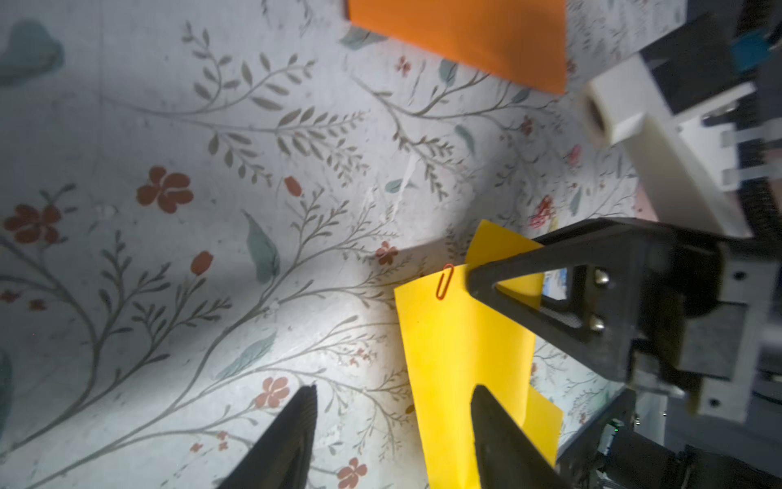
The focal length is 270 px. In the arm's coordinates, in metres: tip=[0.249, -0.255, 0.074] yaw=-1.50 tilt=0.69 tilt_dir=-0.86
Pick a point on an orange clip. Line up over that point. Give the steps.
Orange clip: at (438, 294)
Where the gripper would land: (326, 336)
Offset right in the picture: about 0.057 m
Offset up in the picture: about 0.019 m
Picture right, in the arm's axes = (cos(yaw), sin(yaw)) = (cos(-1.50), sin(-1.50)) = (0.071, -0.997)
Picture up, in the arm's axes = (-sin(yaw), cos(yaw)) = (0.997, 0.071)
Move = offset right * picture right + offset up * picture up = 0.057 * (0.071, -0.997) + 0.019 * (0.997, 0.071) = (0.023, -0.055) m
New position = tip + move = (0.249, -0.255) + (0.023, -0.055) = (0.272, -0.310) m
Distance to move = sqrt(0.023^2 + (-0.055)^2) = 0.060 m
Already lined up (within 0.02 m)? 0.060 >= 0.02, so no
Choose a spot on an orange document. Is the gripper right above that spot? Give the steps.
Orange document: at (503, 38)
Where the gripper would land: (326, 336)
Offset right in the picture: about 0.136 m
Offset up in the picture: about 0.183 m
Picture right, in the arm's axes = (cos(yaw), sin(yaw)) = (cos(-1.50), sin(-1.50)) = (0.071, -0.997)
Picture up, in the arm's axes = (-sin(yaw), cos(yaw)) = (0.997, 0.071)
Move = offset right * picture right + offset up * picture up = 0.136 * (0.071, -0.997) + 0.183 * (0.997, 0.071) = (0.192, -0.123) m
New position = tip + move = (0.249, -0.255) + (0.192, -0.123) = (0.441, -0.378) m
Distance to move = sqrt(0.192^2 + (-0.123)^2) = 0.228 m
Lined up (within 0.02 m)? 0.228 >= 0.02, so no
